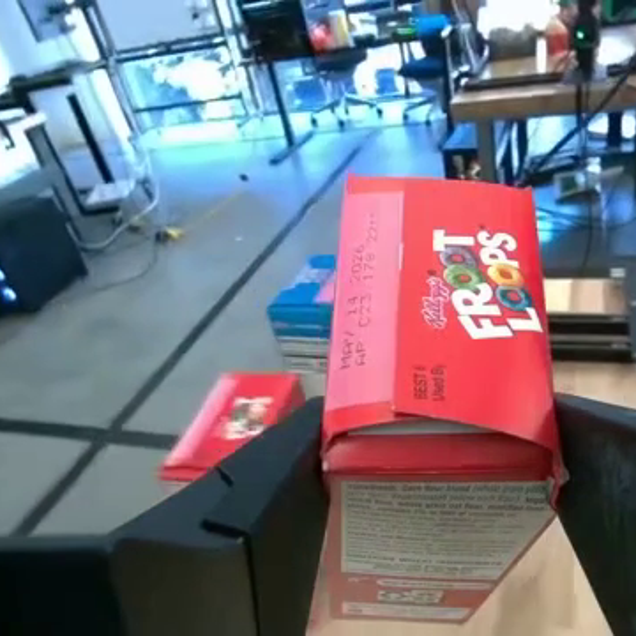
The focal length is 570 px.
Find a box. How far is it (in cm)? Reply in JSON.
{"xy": [440, 449], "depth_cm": 9.4}
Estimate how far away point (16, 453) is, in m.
2.056
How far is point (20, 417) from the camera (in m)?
2.236
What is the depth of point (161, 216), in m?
4.056
